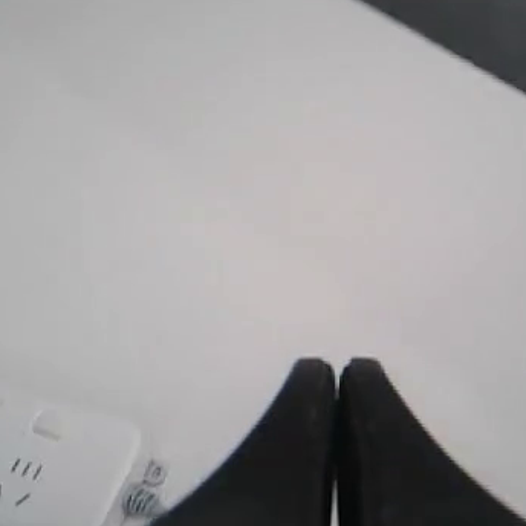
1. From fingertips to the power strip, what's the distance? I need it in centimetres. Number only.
31
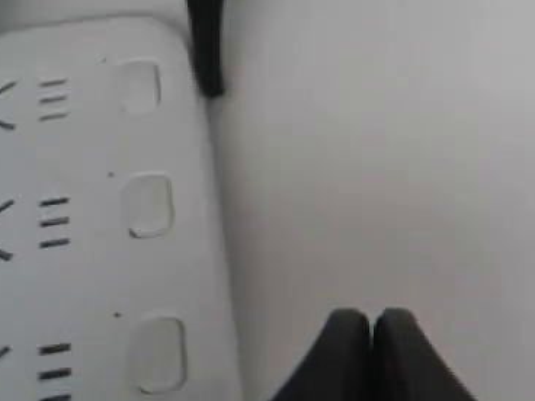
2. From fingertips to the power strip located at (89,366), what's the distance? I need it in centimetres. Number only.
9
